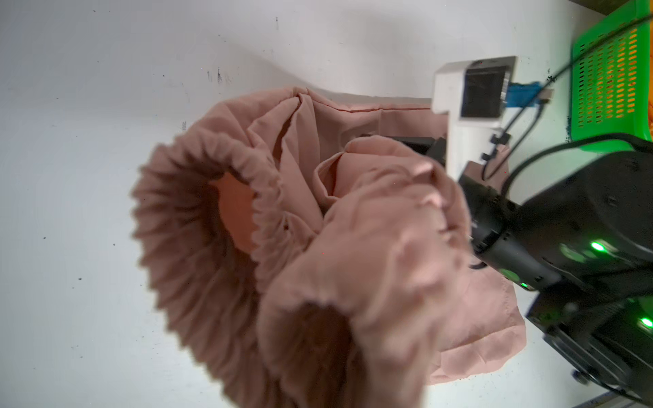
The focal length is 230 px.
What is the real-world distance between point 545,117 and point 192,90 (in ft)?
1.794

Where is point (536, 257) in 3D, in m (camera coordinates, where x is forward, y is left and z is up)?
(0.167, -0.154, -0.040)

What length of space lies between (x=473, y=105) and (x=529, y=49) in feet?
1.246

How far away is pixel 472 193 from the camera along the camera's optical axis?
20.3 centimetres

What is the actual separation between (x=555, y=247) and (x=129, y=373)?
1.195 feet

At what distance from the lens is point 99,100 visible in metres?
0.211

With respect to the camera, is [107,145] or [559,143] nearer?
[107,145]

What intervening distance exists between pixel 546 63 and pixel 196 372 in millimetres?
667

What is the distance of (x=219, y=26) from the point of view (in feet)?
0.794

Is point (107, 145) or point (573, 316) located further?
point (107, 145)

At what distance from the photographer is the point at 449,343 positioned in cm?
31.0

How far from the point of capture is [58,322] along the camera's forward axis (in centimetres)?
20.2

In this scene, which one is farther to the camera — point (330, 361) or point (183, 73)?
point (183, 73)

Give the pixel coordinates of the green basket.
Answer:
[608, 88]

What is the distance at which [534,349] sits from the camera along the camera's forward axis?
0.391 meters

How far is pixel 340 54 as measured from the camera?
11.16 inches

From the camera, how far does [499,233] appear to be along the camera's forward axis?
0.194 metres

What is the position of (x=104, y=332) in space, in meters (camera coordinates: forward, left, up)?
(0.212, 0.204, -0.116)
